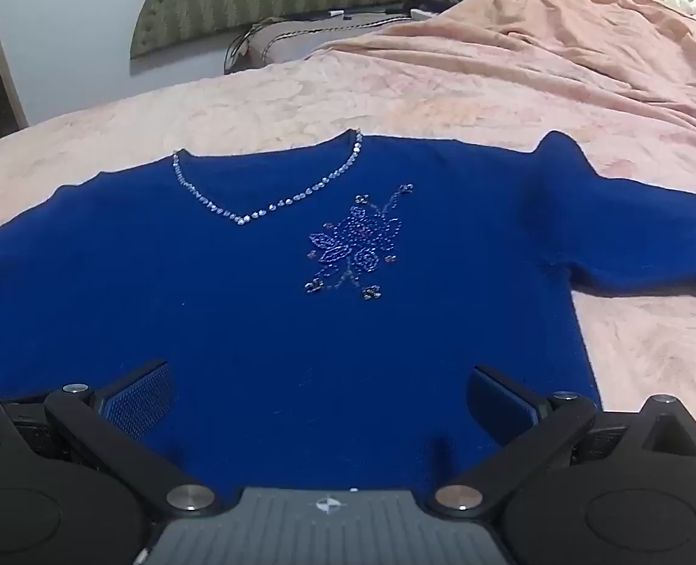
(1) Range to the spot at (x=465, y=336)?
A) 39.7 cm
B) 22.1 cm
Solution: B
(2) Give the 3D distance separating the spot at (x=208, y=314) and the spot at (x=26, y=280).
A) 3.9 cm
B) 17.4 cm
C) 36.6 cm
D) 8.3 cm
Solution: B
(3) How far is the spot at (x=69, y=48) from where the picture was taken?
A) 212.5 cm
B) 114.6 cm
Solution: B
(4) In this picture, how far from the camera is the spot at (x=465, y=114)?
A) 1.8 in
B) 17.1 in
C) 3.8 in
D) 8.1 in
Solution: B
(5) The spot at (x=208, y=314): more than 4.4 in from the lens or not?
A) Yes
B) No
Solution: A
